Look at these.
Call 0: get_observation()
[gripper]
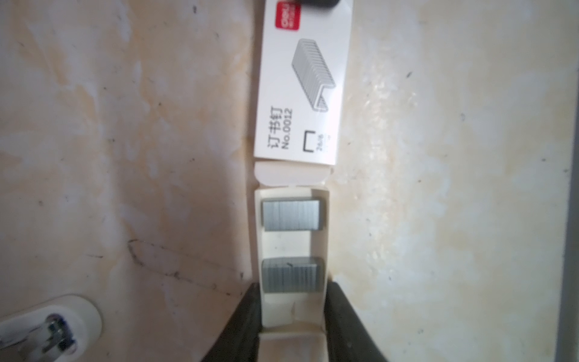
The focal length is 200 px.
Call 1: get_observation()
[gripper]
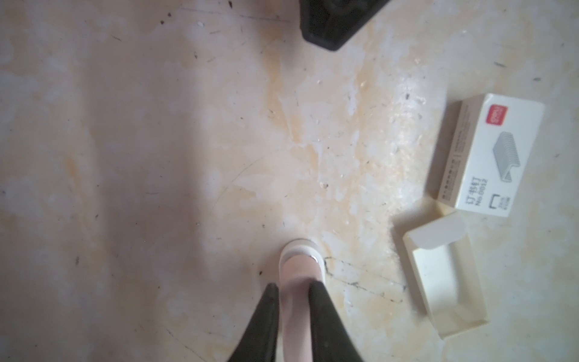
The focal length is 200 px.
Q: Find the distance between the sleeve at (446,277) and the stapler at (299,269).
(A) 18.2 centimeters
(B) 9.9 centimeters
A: (B)
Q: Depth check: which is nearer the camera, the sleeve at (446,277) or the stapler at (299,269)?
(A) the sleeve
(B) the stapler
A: (B)
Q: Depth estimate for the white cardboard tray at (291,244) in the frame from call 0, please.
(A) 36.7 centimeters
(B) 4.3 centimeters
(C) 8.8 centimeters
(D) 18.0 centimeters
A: (C)
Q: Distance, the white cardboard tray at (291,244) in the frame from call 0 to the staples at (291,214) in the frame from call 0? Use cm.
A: 1.4 centimeters
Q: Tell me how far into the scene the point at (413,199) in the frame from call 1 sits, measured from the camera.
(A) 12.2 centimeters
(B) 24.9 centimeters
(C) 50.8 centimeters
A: (A)
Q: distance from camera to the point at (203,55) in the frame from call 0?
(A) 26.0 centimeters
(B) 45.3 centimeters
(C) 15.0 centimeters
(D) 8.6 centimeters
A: (D)
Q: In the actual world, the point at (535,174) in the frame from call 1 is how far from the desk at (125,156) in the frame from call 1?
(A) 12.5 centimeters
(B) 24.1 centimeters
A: (B)
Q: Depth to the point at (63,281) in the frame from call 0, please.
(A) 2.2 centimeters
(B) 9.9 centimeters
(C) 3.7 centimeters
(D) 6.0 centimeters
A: (B)
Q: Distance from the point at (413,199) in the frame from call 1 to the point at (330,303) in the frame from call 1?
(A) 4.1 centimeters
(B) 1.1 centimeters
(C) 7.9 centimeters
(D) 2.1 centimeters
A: (C)
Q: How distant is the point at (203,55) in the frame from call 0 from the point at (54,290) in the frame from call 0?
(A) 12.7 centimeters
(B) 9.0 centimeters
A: (A)
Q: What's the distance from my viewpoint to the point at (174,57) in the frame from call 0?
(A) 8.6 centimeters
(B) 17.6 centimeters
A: (A)
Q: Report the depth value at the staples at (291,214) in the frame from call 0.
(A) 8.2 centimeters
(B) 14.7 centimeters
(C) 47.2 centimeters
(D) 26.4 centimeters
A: (A)
